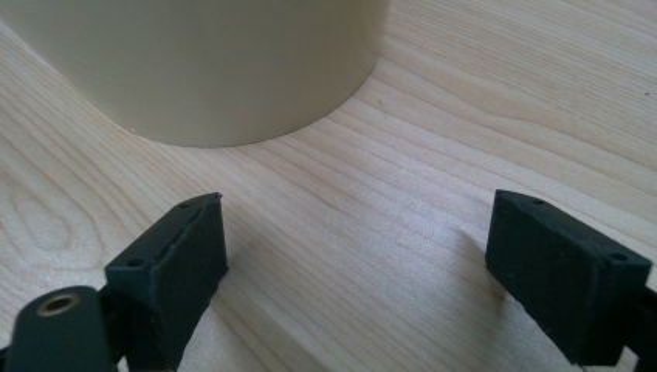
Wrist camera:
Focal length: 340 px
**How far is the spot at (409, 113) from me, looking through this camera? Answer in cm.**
12.9 cm

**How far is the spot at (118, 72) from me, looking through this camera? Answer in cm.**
9.0 cm

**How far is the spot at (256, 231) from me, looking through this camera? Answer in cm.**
10.6 cm

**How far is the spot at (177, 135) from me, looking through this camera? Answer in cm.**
11.5 cm

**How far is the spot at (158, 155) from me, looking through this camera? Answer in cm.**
12.0 cm

